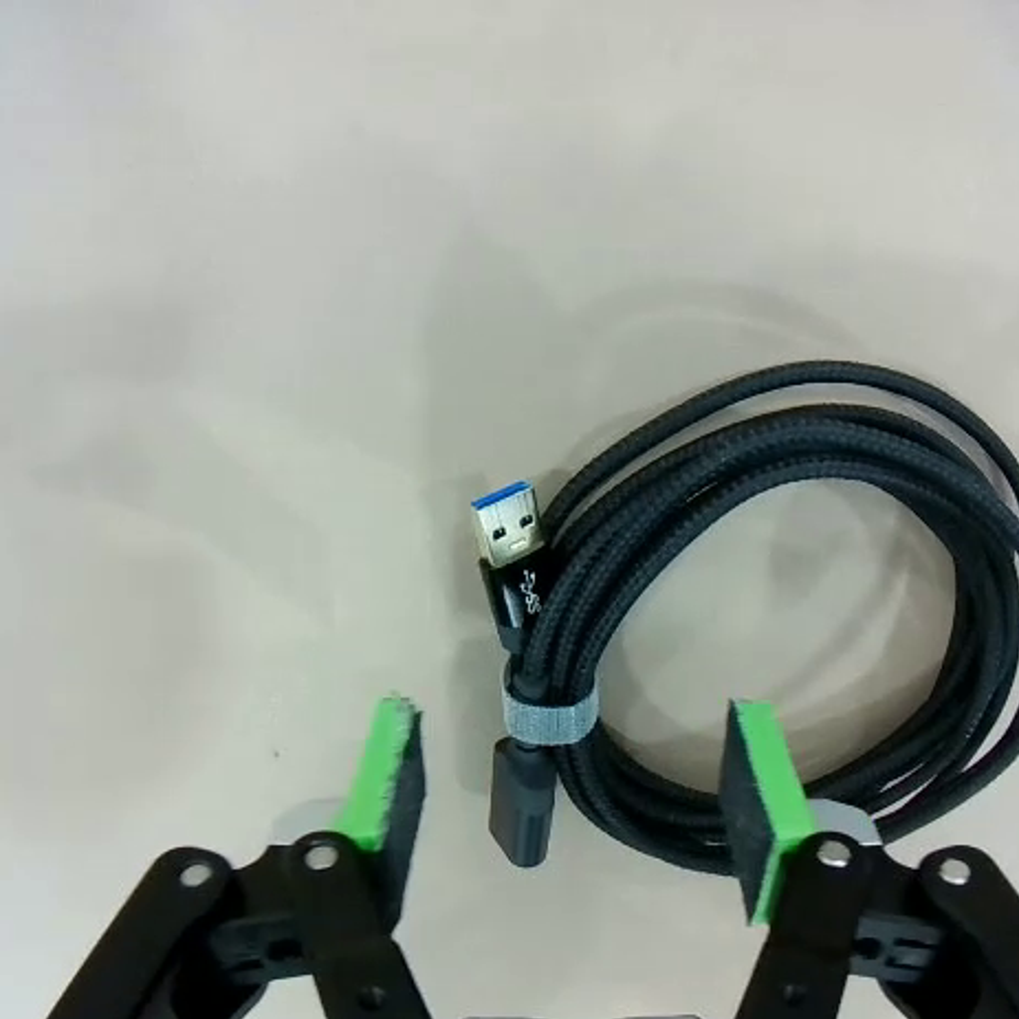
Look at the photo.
1. Measure the blue-tongued USB plug seen at (513, 522) for me, longest side. (Unit: mm) Leave out the unit.
28
2. depth of the blue-tongued USB plug seen at (513, 522)
(Unit: mm) Leave out the unit.
147
3. What's the camera depth reading for the tabletop seen at (170, 331)? (Unit: mm) Leave out the unit.
147
